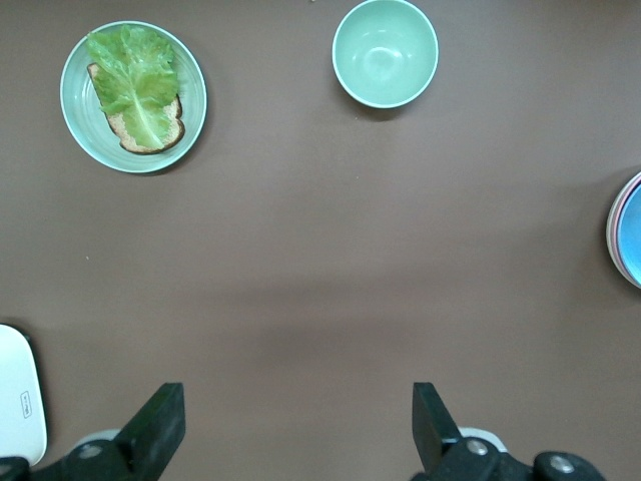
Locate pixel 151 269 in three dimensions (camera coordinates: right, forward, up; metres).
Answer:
(-0.258, 0.581, -0.036)

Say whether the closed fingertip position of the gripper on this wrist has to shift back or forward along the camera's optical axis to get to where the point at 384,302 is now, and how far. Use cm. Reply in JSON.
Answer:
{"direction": "forward", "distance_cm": 41.9}

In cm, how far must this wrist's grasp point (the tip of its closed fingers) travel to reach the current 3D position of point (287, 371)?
45.5

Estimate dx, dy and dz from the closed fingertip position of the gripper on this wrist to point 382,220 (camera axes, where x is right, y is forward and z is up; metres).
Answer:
(0.096, 0.405, 0.097)

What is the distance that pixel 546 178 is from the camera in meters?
0.561

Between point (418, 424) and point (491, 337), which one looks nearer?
point (418, 424)

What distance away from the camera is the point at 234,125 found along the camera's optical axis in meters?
0.556

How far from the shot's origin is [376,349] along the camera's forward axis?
0.592 m

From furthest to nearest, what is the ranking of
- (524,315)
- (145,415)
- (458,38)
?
(524,315) → (458,38) → (145,415)

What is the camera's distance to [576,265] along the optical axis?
576 millimetres

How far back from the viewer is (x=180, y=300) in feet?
1.922

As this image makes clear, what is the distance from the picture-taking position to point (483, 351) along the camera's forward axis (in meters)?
0.591

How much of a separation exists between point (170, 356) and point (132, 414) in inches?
4.59

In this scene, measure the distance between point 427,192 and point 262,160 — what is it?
0.243 metres

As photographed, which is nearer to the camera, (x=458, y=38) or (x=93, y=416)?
(x=458, y=38)

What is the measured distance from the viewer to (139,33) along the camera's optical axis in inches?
20.30

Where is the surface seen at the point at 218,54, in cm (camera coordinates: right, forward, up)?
(-14.8, 54.5, 26.9)

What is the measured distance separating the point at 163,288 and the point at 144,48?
335mm

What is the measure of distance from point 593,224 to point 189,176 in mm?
598

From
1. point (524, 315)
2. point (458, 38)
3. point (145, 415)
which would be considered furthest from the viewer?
point (524, 315)

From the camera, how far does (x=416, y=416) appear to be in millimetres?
144

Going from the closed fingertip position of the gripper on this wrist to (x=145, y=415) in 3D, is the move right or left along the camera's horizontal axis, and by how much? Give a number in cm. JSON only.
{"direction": "left", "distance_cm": 4.7}

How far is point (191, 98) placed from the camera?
1.788 ft

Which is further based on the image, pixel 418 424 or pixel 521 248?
pixel 521 248

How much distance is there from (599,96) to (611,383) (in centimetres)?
43.1

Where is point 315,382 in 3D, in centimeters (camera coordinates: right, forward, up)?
(-1.2, 59.9, -21.2)

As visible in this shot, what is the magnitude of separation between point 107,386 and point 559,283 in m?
0.712
